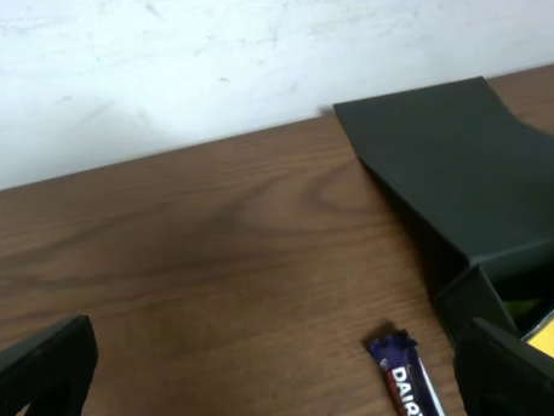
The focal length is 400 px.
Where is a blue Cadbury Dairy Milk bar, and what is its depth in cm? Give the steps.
Position in the image: (392, 348)
Edge pixels: (390, 386), (425, 369)
Size in the image = √((425 - 390)² + (386 - 369)²) = 39 px
Physical size ≈ 2.9 cm
Distance from the camera = focal length · physical size / size in the image = 400 · 2.9 / 39 = 29.7 cm
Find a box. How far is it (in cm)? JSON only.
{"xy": [524, 210], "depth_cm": 31.3}
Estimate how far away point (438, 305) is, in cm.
32.9
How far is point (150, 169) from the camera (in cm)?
40.9
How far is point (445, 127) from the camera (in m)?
0.448
